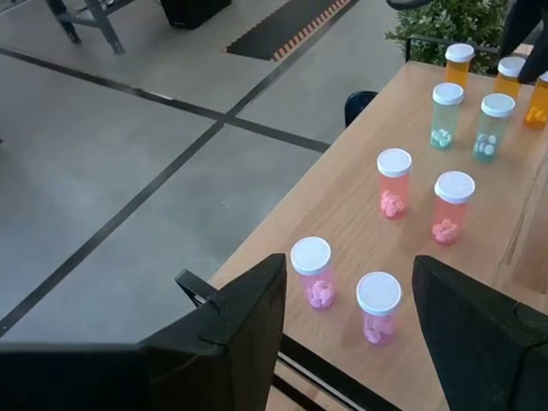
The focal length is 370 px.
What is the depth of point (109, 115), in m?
2.384
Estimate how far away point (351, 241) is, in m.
0.317
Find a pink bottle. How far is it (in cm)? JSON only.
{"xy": [456, 184], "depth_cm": 26.6}
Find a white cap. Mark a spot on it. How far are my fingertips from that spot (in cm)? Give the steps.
Where the fingertips would meet: at (357, 273), depth: about 11.0 cm
White cap: at (378, 287), depth: about 22.1 cm
Forward = object depth - fingertip depth = 22.1 - 11.0 = 11.1 cm
Right of the fingertips: about 2.3 cm
Down from the fingertips: about 2.8 cm
Straight-line distance = sqrt(forward^2 + right^2 + down^2) = sqrt(11.1^2 + 2.3^2 + 2.8^2) = 11.7 cm
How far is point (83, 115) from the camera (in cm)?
241.6
